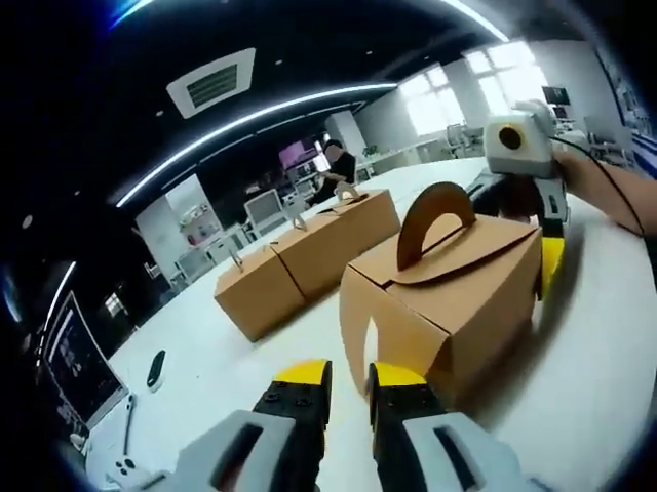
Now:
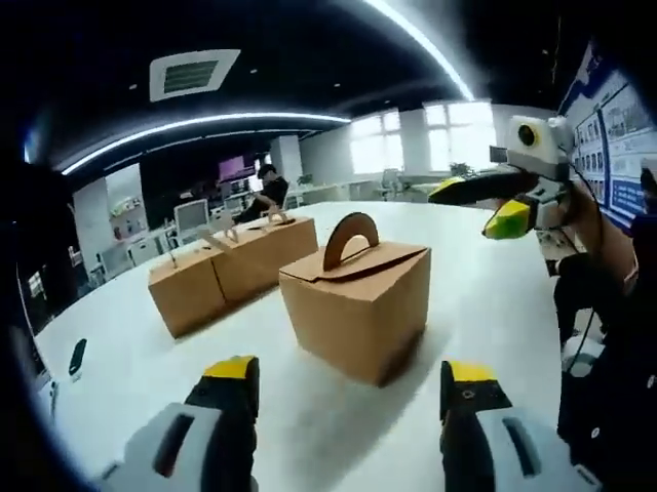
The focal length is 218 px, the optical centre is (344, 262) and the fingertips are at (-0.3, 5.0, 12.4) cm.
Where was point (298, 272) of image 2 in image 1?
[368, 268]
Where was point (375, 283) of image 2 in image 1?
[470, 289]
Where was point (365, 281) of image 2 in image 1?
[457, 284]
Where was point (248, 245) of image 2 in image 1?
[320, 232]
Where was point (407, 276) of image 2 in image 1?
[512, 277]
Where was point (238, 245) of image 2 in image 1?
[308, 234]
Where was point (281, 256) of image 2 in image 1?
[362, 236]
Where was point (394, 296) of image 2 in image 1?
[497, 304]
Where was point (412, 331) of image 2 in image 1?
[518, 327]
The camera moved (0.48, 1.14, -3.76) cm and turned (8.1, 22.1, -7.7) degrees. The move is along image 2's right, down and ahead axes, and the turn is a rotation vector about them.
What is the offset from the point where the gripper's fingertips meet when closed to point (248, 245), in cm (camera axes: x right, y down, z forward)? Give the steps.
Match in image 1: (320, 232)
Lens distortion: too large to triangulate
Estimated depth: about 28.7 cm
Right of the camera: about -13.6 cm
Down from the camera: about -2.5 cm
Offset = (right, down, depth) - fingertips = (-13.6, -2.5, 28.7) - (-0.3, 5.0, 12.4) = (-13.3, -7.5, 16.3) cm
Between the fingers? no
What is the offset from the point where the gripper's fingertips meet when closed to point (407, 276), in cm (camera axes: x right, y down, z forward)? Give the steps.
Match in image 1: (512, 277)
Lens distortion: too large to triangulate
Estimated depth: about 14.8 cm
Right of the camera = (x - centre x) * depth / focal length = (407 - 344) * 14.8 / 218 = 4.3 cm
Down from the camera = (y - centre y) * depth / focal length = (276 - 262) * 14.8 / 218 = 1.0 cm
Offset = (right, down, depth) - fingertips = (4.3, 1.0, 14.8) - (-0.3, 5.0, 12.4) = (4.6, -4.0, 2.4) cm
Between the fingers? no
